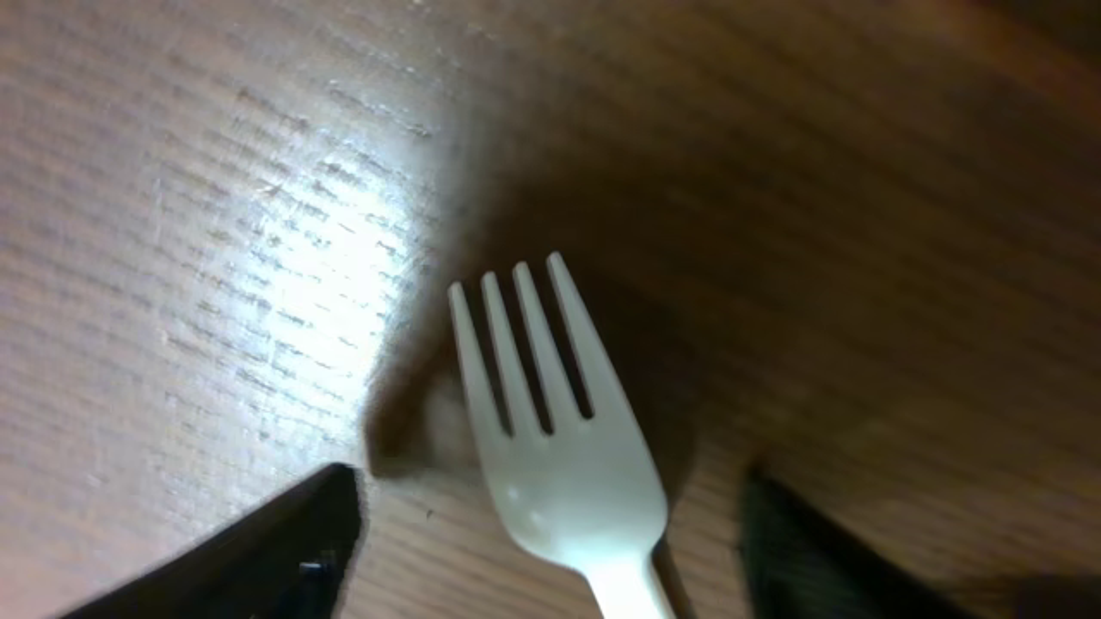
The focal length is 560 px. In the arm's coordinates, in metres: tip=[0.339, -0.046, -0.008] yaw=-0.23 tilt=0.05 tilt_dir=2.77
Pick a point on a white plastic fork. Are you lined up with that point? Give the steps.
White plastic fork: at (572, 478)
Spot straight below the gripper: (544, 512)
Gap right in the image ~ 0.005 m
Gap up in the image ~ 0.009 m
Image right, in the arm's axes = (cos(yaw), sin(yaw)) = (cos(-0.23), sin(-0.23)) = (0.974, -0.228)
Image up, in the arm's axes = (-sin(yaw), cos(yaw)) = (0.228, 0.974)
Move = gap right * image right + gap up * image up = 0.005 * (0.974, -0.228) + 0.009 * (0.228, 0.974) = (0.007, 0.008) m
New position = tip + move = (0.339, -0.046) + (0.007, 0.008) = (0.346, -0.038) m
Length of the move = sqrt(0.007**2 + 0.008**2) = 0.011 m
Lined up (within 0.02 m)? 0.011 < 0.02, so yes
